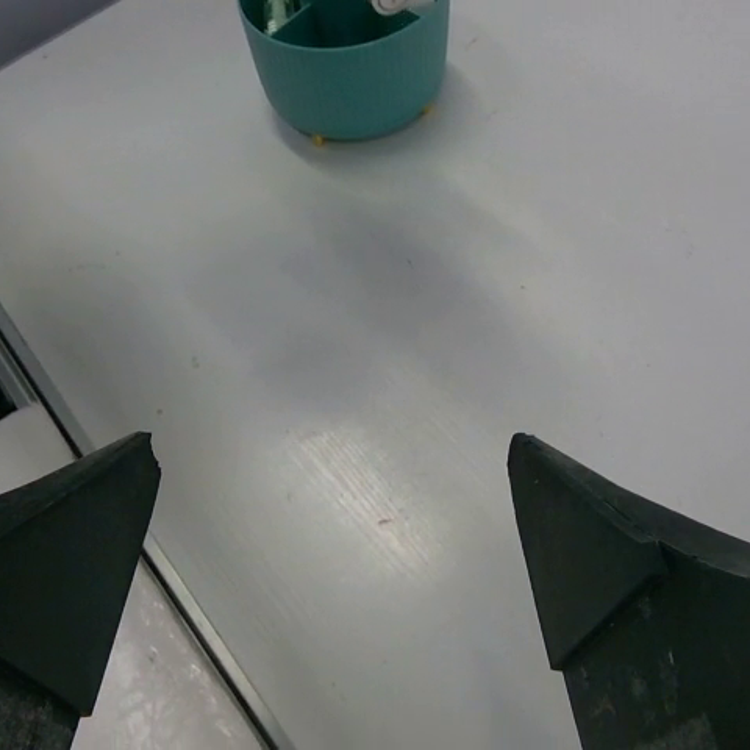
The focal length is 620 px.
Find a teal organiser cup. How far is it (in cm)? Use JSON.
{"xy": [349, 74], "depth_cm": 40.0}
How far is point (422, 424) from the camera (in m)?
0.373
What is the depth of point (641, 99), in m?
0.469
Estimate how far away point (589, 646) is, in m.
0.097
